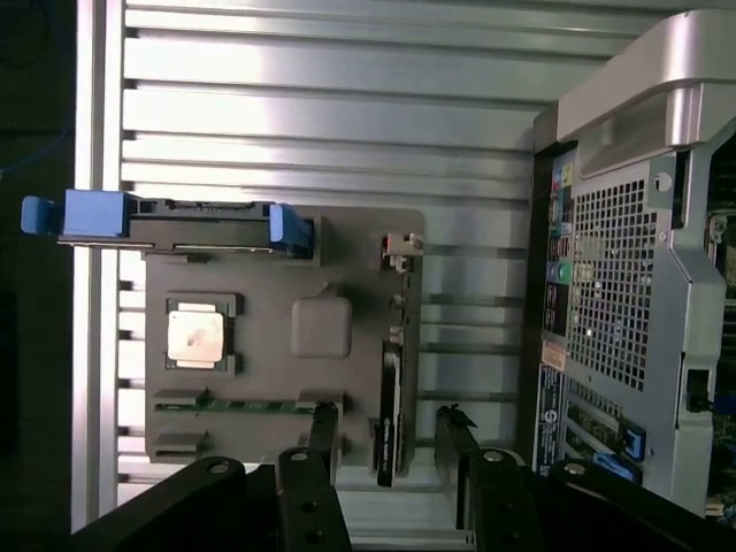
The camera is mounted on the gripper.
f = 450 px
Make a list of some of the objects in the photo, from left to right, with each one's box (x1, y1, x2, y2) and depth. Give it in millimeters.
- gray motherboard mockup: [146, 207, 423, 475]; 359 mm
- green RAM stick: [155, 398, 313, 416]; 344 mm
- silver computer case: [535, 10, 736, 514]; 233 mm

